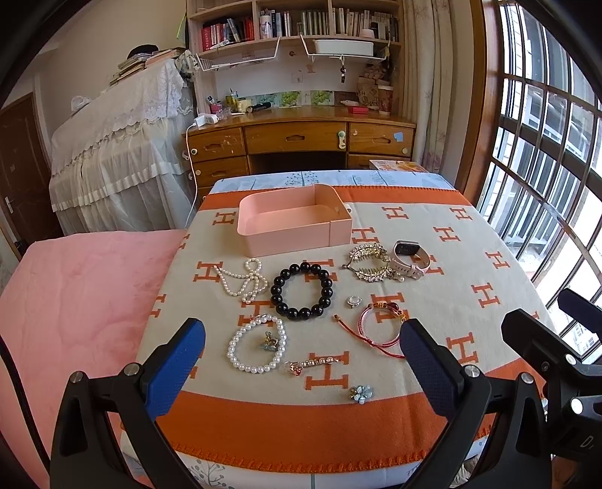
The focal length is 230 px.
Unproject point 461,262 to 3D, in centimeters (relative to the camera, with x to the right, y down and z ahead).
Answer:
(27.6, 1.2, 32.6)

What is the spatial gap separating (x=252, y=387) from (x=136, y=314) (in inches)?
15.89

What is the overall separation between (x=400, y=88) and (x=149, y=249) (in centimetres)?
140.9

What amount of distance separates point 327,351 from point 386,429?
11.4 cm

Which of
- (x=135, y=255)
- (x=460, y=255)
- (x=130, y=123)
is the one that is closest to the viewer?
(x=460, y=255)

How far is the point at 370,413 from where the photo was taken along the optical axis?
0.19 metres

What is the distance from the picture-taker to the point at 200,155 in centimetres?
105.2

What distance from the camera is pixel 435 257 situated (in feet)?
1.11

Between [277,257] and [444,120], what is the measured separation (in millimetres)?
1049

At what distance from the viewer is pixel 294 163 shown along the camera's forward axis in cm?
124.6

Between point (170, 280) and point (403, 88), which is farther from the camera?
point (403, 88)

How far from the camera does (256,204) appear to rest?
44.0 centimetres

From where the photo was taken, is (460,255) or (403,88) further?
(403,88)

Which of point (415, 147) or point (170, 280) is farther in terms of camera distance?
point (415, 147)

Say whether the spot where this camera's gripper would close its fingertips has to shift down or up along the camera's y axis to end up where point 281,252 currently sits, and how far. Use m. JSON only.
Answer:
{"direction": "up", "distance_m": 0.040}

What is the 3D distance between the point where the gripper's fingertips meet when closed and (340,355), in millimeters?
142

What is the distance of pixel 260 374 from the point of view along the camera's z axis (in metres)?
0.23

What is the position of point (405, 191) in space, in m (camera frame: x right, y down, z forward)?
(0.253, -0.153, 0.500)

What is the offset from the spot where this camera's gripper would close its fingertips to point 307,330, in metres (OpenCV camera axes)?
(0.009, 0.056, 0.137)

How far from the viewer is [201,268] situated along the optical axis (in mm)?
353

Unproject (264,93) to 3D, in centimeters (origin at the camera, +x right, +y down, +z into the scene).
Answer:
(-23.7, -108.0, 126.3)

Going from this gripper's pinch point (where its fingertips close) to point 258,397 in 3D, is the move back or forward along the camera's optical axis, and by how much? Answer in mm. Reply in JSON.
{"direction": "forward", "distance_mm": 78}

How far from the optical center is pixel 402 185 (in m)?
0.53

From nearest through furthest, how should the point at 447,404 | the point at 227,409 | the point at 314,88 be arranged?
1. the point at 447,404
2. the point at 227,409
3. the point at 314,88

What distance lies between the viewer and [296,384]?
219 mm

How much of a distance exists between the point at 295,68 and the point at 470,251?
148.3cm

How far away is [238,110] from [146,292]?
1225 mm
